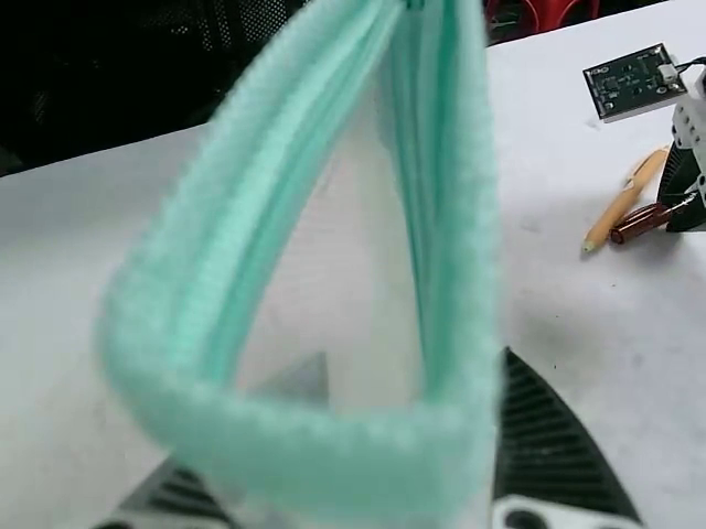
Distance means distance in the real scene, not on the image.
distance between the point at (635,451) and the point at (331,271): 17.2 cm
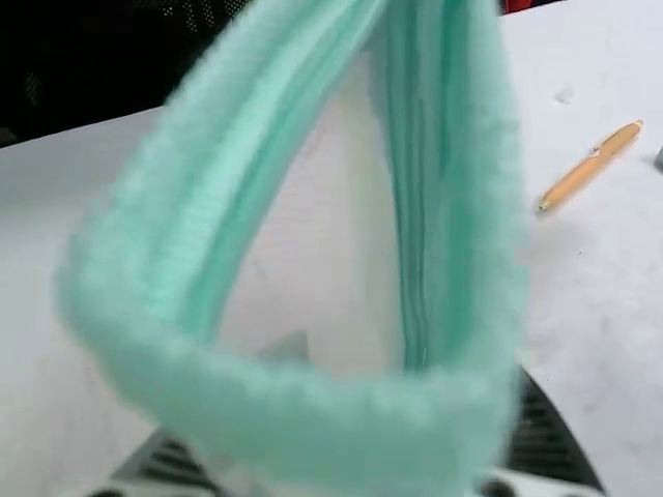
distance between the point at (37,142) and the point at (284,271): 29.8 cm
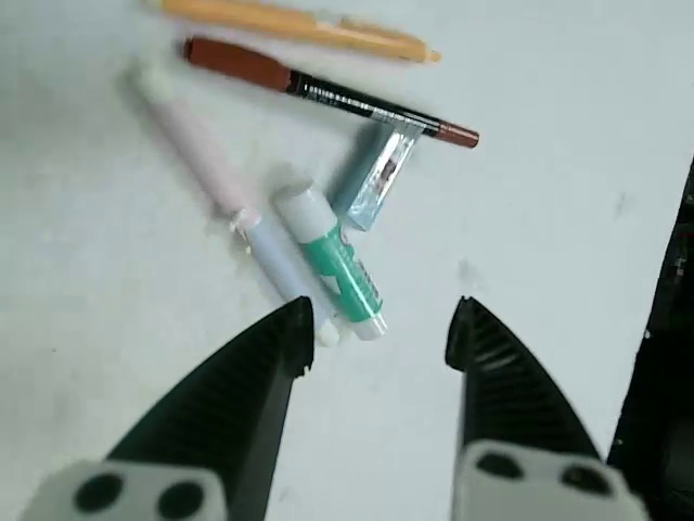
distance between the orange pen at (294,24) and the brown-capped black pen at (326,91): 3.2 cm
